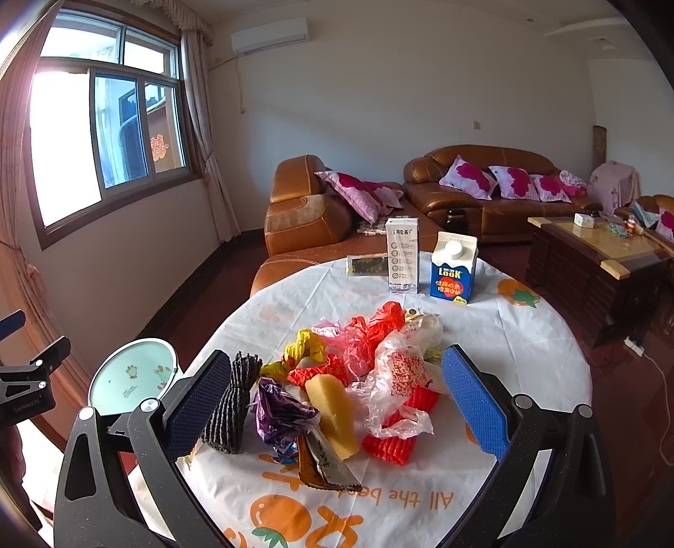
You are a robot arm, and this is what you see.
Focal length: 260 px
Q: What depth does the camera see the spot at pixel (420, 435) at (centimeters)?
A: Close to 22.0 cm.
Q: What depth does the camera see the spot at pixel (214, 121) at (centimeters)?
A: Close to 225.1 cm.
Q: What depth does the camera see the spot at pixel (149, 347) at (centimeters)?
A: Close to 42.5 cm.
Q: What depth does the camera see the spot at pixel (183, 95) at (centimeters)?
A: Close to 176.7 cm.
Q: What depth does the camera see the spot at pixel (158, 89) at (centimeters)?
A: Close to 149.4 cm.
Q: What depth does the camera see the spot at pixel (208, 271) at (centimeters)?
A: Close to 225.3 cm.
